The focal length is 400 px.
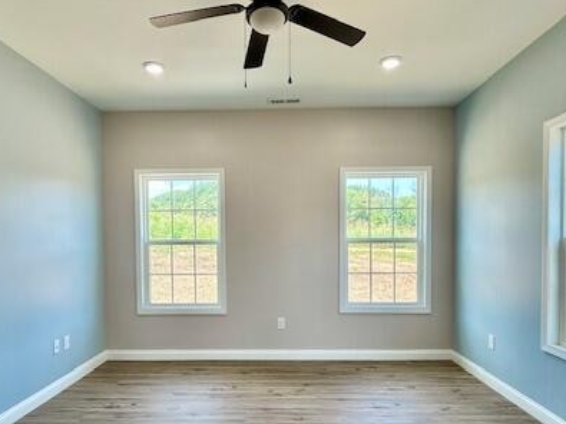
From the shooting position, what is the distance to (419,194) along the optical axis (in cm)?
432

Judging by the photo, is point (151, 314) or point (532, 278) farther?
point (151, 314)

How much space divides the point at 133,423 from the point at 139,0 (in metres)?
2.75

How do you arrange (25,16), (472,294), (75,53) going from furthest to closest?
(472,294)
(75,53)
(25,16)

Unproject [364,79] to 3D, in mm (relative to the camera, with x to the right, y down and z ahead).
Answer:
(705, -1123, 3601)

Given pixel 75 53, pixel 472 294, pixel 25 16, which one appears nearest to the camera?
pixel 25 16

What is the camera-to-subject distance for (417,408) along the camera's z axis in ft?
9.50

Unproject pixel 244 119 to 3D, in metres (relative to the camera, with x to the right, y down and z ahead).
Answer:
(-0.41, -0.95, 4.33)

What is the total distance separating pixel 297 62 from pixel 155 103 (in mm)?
1658

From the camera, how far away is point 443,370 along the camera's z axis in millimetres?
3774

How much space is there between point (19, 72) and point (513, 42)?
360 cm

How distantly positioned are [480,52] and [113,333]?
4.27m

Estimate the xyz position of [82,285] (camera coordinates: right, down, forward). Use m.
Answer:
(-1.94, 0.73, 3.75)

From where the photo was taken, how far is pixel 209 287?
424 centimetres

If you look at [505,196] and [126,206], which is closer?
[505,196]

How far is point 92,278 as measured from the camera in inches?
156

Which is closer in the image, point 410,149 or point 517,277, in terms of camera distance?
point 517,277

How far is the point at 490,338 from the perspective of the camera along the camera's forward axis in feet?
11.2

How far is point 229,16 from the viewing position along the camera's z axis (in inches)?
102

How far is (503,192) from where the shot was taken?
132 inches

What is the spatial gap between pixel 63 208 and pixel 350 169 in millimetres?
2790

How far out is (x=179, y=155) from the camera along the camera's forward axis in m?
4.32

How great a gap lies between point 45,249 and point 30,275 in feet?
0.89
